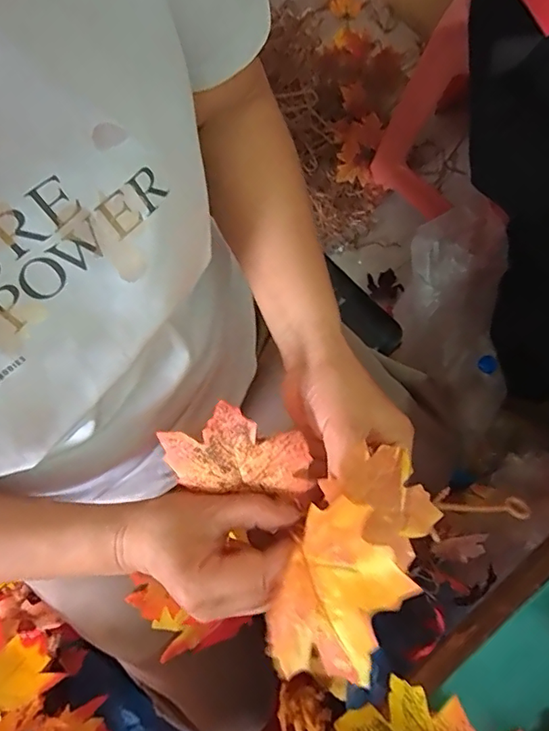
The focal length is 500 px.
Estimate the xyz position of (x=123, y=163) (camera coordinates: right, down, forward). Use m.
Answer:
(-0.077, -0.103, 0.254)

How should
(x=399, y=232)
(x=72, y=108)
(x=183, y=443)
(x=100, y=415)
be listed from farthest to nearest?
(x=399, y=232) → (x=100, y=415) → (x=183, y=443) → (x=72, y=108)

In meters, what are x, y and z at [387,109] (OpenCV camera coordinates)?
(0.261, -0.592, 1.152)

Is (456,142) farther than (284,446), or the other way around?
(456,142)

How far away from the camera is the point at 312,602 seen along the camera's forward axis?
26.2 centimetres

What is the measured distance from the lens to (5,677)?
1.764ft

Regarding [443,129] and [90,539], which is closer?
[90,539]

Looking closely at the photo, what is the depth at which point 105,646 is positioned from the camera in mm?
517

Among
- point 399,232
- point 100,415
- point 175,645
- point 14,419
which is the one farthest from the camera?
point 399,232

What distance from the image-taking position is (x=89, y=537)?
0.32m

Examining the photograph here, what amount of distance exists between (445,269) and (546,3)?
1.148ft

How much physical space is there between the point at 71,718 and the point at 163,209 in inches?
23.39

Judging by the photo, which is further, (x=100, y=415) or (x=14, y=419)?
(x=100, y=415)

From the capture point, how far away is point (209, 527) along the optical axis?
1.001 ft

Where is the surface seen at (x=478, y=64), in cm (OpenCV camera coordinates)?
(25.6, -37.8, 62.6)

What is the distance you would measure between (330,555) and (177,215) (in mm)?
210

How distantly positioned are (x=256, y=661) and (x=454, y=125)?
1.15 m

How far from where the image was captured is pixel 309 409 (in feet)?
1.04

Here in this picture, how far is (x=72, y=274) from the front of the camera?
263 millimetres

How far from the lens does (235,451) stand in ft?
1.01

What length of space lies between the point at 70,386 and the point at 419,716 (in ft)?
0.91

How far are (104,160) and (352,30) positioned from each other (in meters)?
1.35

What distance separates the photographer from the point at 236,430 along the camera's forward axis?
30.0 centimetres
